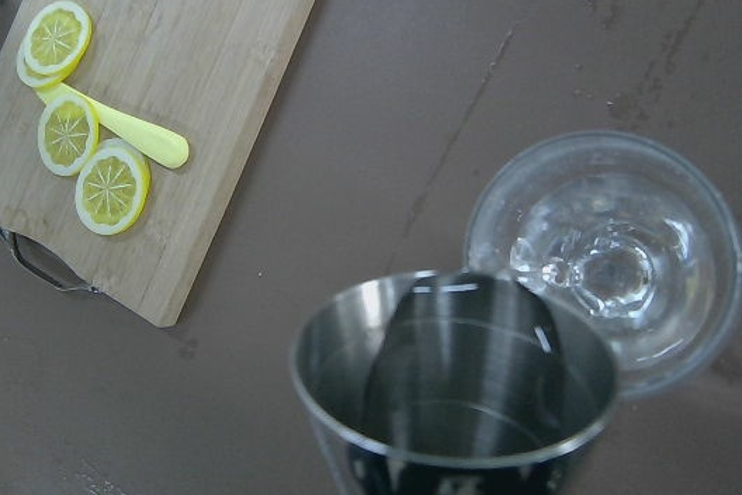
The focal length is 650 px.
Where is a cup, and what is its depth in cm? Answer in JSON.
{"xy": [457, 394], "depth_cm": 19.9}
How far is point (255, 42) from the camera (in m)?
0.418
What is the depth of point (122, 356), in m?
0.439
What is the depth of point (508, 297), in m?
0.197
